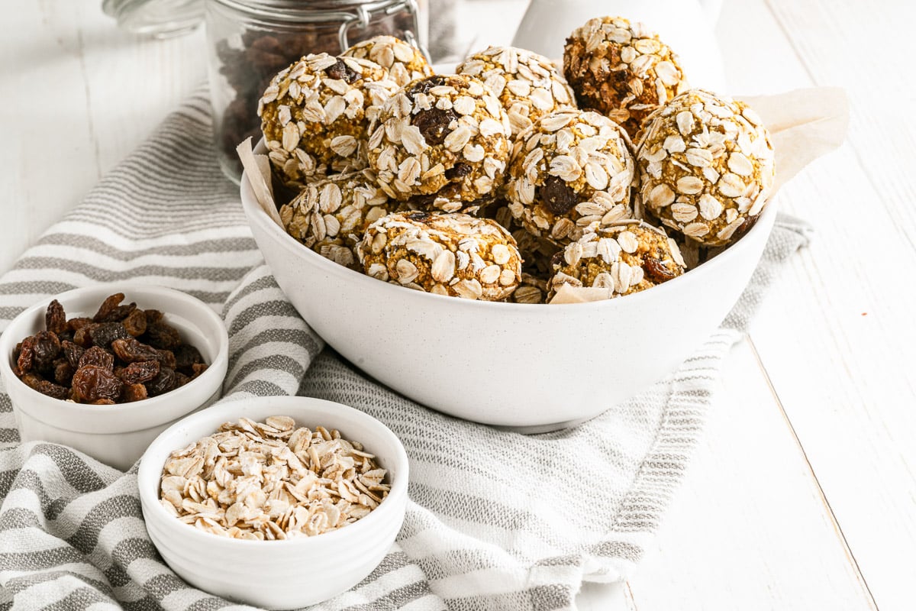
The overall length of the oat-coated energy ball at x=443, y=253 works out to 4 cm.
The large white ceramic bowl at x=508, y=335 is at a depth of 45 cm.
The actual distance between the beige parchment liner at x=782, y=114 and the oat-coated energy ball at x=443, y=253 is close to 13 cm.
